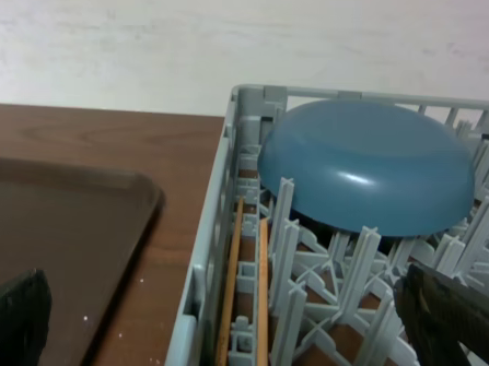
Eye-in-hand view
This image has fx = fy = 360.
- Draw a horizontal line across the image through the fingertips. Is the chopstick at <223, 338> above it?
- no
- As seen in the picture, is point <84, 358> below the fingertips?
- yes
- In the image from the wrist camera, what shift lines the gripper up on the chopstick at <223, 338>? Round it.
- 0 cm to the right, 13 cm down
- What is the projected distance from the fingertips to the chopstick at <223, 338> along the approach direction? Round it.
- around 10 cm
